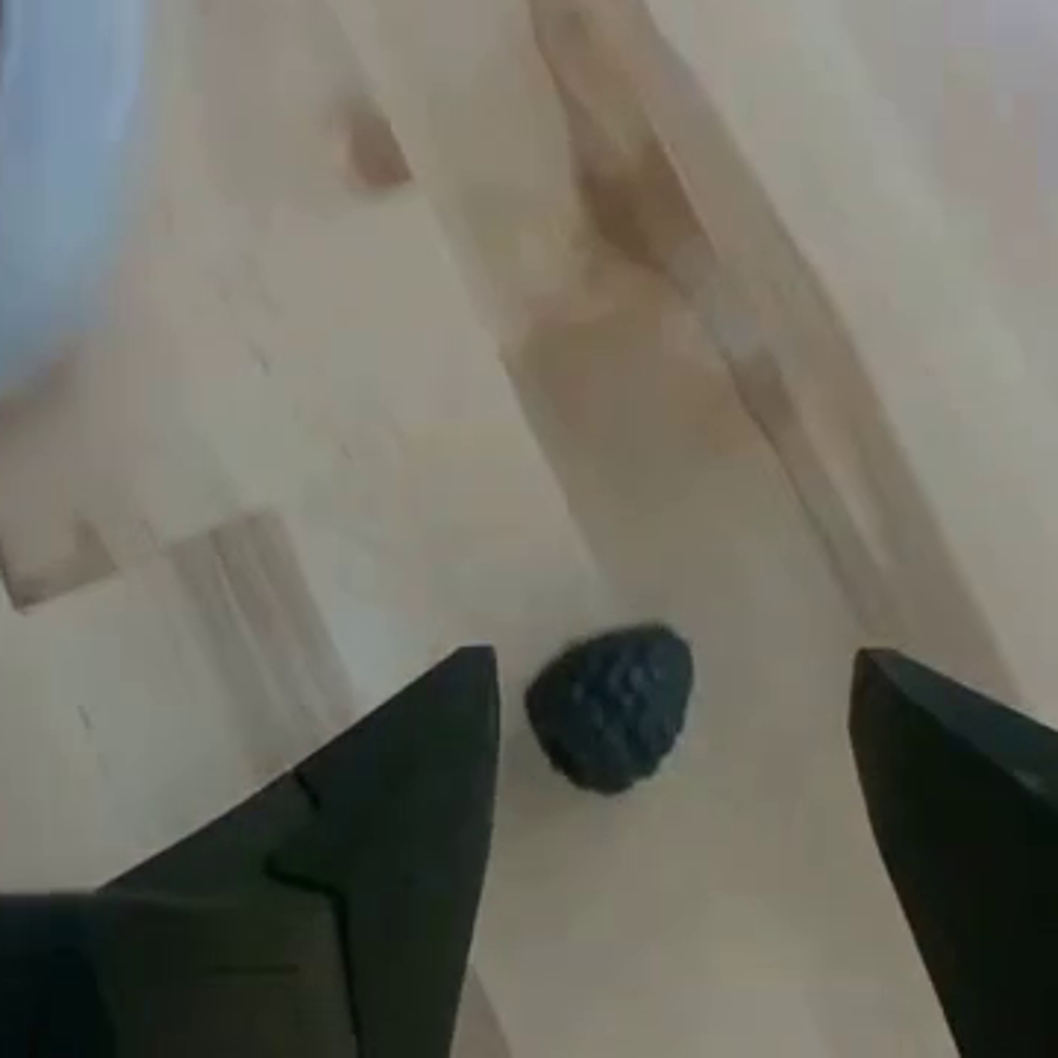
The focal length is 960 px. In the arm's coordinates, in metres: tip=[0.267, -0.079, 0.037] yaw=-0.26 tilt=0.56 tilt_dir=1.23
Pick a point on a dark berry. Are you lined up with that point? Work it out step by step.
Dark berry: pixel (612, 706)
Spot straight below the gripper: (665, 698)
Gap right in the picture ≈ -0.008 m
Gap up in the picture ≈ -0.001 m
Picture right, in the arm's axes = (cos(yaw), sin(yaw)) = (cos(-0.26), sin(-0.26)) = (0.966, -0.257)
Picture up, in the arm's axes = (-sin(yaw), cos(yaw)) = (0.257, 0.966)
Move = gap right × picture right + gap up × picture up = -0.008 × (0.966, -0.257) + (-0.001) × (0.257, 0.966) = (-0.008, 0.001) m
Target = tip + move = (0.267, -0.079) + (-0.008, 0.001) = (0.259, -0.078) m
Distance to move = √((-0.008)² + 0.001²) = 0.008 m
Lined up (within 0.02 m)? 0.008 < 0.02, so yes
